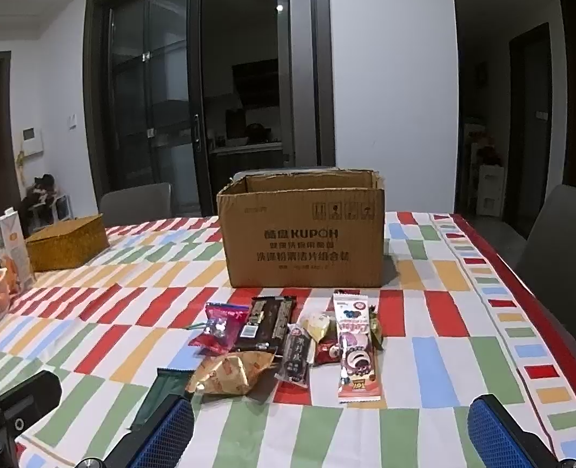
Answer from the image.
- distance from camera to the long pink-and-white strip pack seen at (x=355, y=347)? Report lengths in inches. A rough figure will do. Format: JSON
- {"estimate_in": 12}
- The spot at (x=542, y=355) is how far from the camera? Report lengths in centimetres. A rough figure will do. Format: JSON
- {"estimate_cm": 28}
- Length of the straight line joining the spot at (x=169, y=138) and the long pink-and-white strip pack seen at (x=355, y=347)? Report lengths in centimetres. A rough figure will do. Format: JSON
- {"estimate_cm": 193}
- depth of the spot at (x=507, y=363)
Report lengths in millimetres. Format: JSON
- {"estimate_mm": 286}
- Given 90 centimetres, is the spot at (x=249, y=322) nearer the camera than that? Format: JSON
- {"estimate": true}
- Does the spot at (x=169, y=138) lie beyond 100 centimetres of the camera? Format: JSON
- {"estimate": true}
